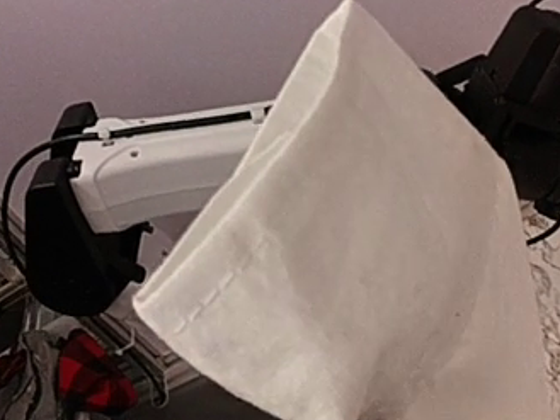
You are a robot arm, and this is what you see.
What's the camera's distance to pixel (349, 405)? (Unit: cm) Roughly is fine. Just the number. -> 9
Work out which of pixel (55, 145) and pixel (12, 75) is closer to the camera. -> pixel (55, 145)
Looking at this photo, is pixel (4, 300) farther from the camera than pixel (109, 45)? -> yep
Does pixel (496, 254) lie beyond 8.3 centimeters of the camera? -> yep
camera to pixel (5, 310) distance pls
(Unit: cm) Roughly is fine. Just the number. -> 107
